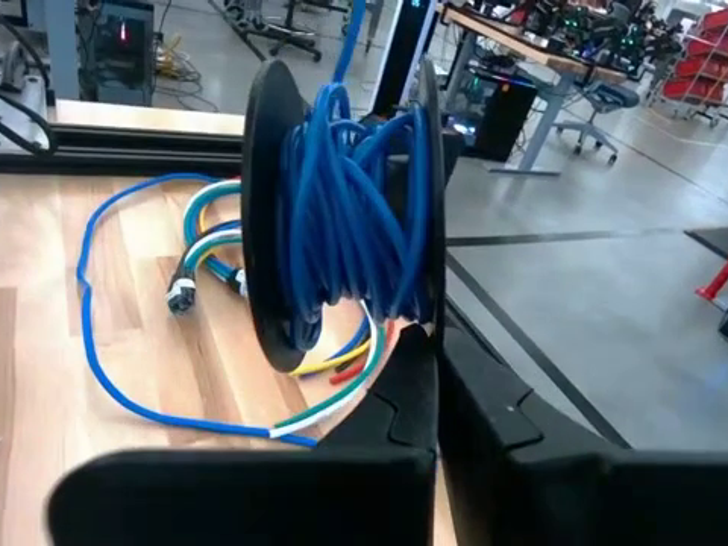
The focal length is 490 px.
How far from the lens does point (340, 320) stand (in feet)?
1.335

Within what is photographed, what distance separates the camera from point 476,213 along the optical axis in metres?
2.565

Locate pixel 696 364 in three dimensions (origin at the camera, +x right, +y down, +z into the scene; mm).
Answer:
(1393, 384, 1966)

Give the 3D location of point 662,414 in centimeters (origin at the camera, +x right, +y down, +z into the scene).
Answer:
(105.4, 50.1, 166.9)

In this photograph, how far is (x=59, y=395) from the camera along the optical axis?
29.5 cm

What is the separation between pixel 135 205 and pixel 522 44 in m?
2.844

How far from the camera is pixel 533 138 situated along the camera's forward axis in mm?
3204

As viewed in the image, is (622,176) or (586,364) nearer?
(586,364)

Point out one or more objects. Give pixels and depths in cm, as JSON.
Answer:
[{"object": "black round spool", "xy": [264, 213], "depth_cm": 10.2}]

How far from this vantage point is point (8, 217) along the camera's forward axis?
0.408m

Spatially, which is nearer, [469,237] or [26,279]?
[26,279]

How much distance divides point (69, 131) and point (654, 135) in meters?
5.765

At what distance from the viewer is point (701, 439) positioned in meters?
1.623

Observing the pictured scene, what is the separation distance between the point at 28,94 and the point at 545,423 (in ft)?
2.081

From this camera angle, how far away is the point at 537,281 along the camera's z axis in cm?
216.7

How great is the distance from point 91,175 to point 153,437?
1.014 ft

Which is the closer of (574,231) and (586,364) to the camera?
(586,364)

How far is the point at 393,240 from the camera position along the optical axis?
0.098 metres
